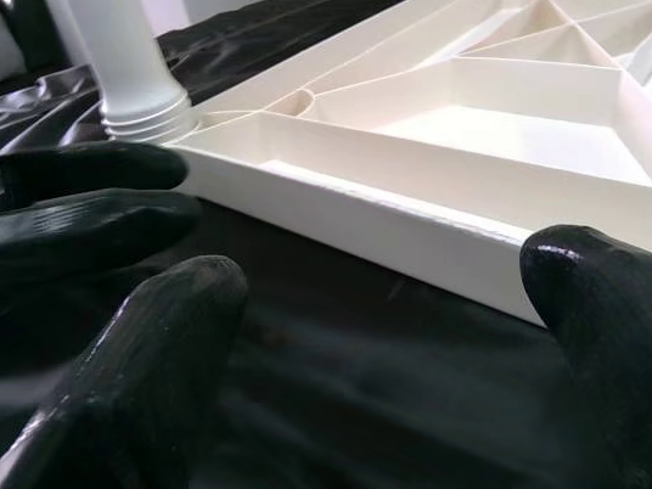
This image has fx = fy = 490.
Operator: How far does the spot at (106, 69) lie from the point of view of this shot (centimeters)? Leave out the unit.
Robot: 25.4
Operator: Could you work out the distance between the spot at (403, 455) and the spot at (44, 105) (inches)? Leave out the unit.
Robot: 20.8
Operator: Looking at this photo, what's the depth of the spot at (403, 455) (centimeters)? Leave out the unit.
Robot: 13.9
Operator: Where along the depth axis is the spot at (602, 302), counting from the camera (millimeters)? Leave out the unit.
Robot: 73
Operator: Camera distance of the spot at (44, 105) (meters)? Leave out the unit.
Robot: 0.511
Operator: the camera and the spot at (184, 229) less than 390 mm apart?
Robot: yes
